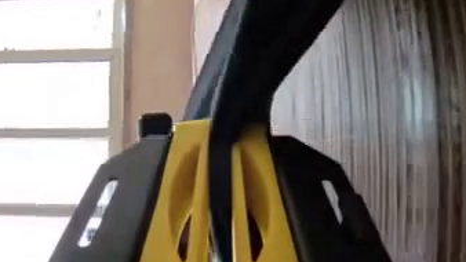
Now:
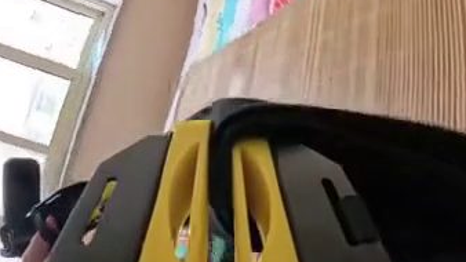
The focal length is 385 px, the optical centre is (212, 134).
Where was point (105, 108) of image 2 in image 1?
[141, 76]
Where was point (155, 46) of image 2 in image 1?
out of view
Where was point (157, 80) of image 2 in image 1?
[186, 31]
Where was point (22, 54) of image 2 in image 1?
[57, 52]
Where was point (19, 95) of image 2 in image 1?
[67, 90]
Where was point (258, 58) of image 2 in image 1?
out of view
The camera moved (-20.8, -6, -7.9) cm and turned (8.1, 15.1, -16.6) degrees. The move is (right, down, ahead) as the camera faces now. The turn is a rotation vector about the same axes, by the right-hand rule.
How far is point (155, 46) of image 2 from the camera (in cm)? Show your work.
Same point in image 1: out of view, so can't triangulate
Depth ≈ 179.9 cm
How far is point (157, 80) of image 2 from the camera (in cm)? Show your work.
Same point in image 1: (186, 31)
Lens distortion: small
Without the rotation = (186, 31) rotated by (-8.1, -15.1, 16.6) degrees = (107, 66)
Parallax in x = 107 − 157 = -50 px
Pixels from centre = 107 − 212 = -105 px
Depth = (focal length × move right − pixels from centre × move ahead) ÷ parallax = (385 × (-20.8) − (-105) × (-7.9)) ÷ (-50) = (-8008 − 829.5) ÷ (-50) = -8837.5 ÷ (-50) = 176.8 cm
